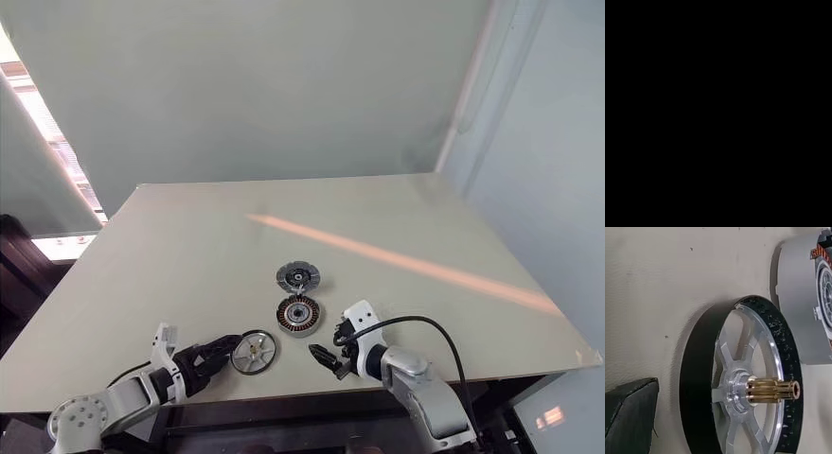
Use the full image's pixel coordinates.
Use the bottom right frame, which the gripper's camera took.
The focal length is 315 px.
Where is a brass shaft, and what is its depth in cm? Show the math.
Position in the image: (774, 390)
Edges: (746, 390), (800, 390)
Size in the image = 800 − 746 = 54 px
True size ≈ 2.3 cm
Depth = focal length × true size / size in the image = 315 × 2.3 / 54 = 13.4 cm
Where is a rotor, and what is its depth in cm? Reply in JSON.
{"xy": [746, 394], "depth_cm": 13.5}
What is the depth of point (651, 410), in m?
0.090
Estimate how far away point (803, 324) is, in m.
0.195
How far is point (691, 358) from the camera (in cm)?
11.8
